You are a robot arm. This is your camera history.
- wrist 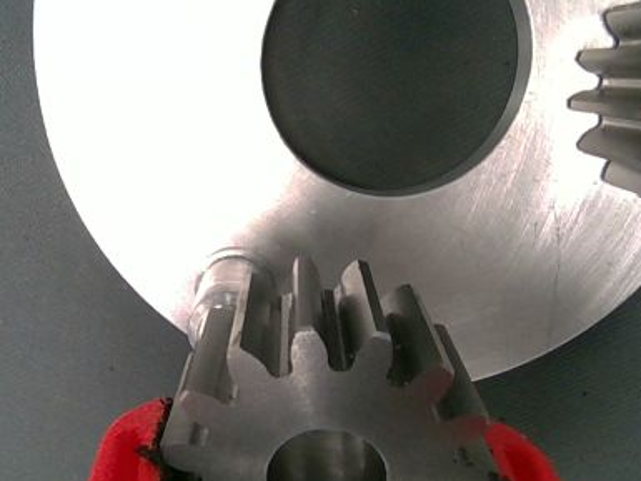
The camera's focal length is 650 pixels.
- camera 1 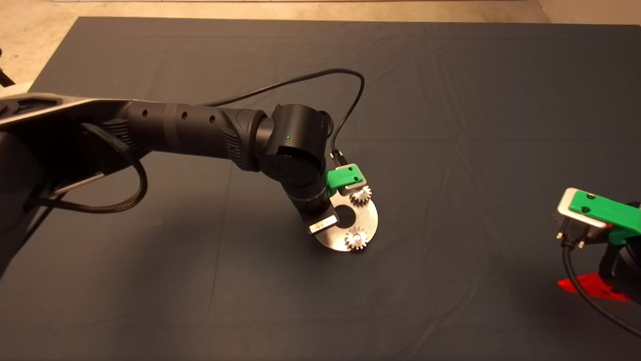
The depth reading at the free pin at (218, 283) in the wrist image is 12.1cm.
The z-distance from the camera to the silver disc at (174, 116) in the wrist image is 12.2cm.
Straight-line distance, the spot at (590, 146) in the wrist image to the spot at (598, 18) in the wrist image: 2.3cm.
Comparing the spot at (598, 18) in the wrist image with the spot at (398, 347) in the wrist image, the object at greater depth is the spot at (598, 18) in the wrist image.
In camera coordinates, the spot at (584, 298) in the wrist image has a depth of 13.9cm.
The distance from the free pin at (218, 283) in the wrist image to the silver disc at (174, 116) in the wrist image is 3.3cm.
